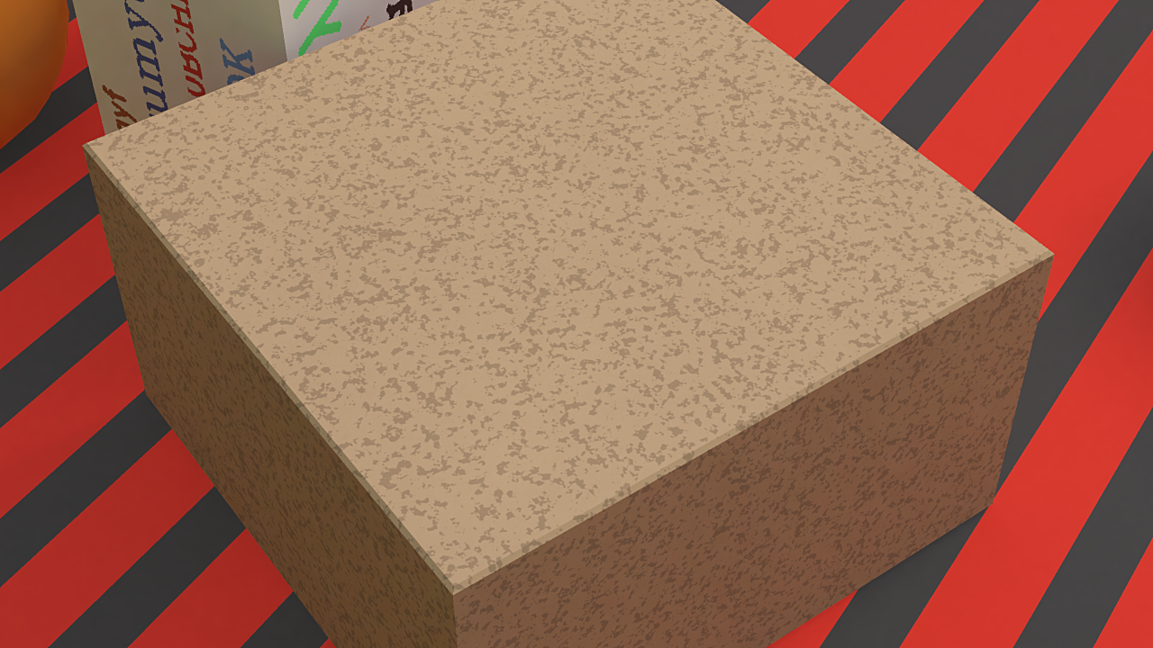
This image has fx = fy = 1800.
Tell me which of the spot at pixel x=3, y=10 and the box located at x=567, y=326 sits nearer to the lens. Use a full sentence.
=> Of the box located at x=567, y=326 and the spot at pixel x=3, y=10, the one nearer the lens is the box located at x=567, y=326.
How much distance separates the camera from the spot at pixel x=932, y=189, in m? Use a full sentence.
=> In camera coordinates, the spot at pixel x=932, y=189 has a depth of 0.333 meters.
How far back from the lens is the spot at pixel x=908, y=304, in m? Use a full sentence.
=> Measured from the camera, the spot at pixel x=908, y=304 is 0.312 meters away.
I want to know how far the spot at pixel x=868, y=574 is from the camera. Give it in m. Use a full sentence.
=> In camera coordinates, the spot at pixel x=868, y=574 has a depth of 0.356 meters.
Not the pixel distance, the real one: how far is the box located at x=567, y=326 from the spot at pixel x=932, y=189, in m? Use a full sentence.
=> The straight-line distance between the box located at x=567, y=326 and the spot at pixel x=932, y=189 is 0.076 meters.
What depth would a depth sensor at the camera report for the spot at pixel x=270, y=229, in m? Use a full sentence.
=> Measured from the camera, the spot at pixel x=270, y=229 is 0.327 meters away.
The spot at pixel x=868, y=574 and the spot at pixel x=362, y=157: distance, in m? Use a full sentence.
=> Taking depth into account, the spot at pixel x=868, y=574 and the spot at pixel x=362, y=157 are 0.128 meters apart.
